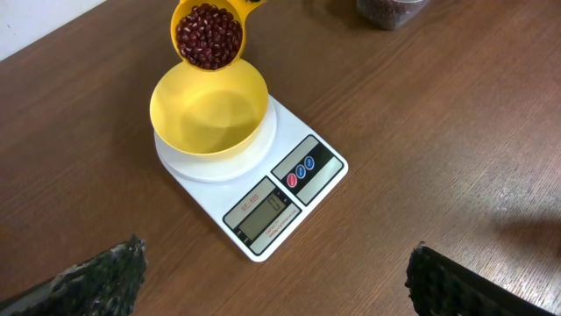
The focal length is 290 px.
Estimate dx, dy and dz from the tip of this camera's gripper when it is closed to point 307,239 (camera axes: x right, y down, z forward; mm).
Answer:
(30, 55, 218)

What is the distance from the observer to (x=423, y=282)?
0.295ft

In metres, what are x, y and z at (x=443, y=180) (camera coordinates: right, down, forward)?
(0.194, 0.026, 0.338)

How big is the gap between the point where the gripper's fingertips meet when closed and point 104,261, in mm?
51

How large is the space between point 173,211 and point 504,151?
0.410m

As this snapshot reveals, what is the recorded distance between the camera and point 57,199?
0.335 metres

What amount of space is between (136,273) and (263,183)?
0.746 ft

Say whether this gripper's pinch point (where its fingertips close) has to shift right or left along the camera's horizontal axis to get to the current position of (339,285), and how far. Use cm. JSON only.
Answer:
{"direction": "right", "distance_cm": 6.2}

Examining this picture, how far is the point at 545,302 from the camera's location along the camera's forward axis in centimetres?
28.7

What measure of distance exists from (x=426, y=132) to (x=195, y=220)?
30.5 cm

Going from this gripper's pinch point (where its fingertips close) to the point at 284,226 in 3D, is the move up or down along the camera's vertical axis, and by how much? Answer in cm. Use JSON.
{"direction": "down", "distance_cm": 3.8}

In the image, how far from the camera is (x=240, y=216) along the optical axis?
0.995 feet

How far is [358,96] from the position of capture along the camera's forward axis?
0.386m

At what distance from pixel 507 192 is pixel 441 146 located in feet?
0.294

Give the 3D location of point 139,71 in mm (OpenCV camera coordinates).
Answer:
(-205, -126, 410)

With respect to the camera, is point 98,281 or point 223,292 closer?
point 98,281

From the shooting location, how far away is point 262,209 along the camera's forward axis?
1.008 feet

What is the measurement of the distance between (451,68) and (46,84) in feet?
1.902

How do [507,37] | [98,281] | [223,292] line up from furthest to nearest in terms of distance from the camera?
[507,37] > [223,292] > [98,281]

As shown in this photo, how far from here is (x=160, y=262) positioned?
30.5 centimetres

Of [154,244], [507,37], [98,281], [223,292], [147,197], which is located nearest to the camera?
[98,281]

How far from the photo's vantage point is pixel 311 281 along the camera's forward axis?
0.296m

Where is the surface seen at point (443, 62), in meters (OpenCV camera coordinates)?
(0.233, -0.138, 0.407)

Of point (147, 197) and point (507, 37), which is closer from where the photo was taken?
point (147, 197)

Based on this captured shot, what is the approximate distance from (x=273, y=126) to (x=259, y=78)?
6.0 cm

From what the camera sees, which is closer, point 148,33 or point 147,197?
point 147,197

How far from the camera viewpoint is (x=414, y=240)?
31.2 cm
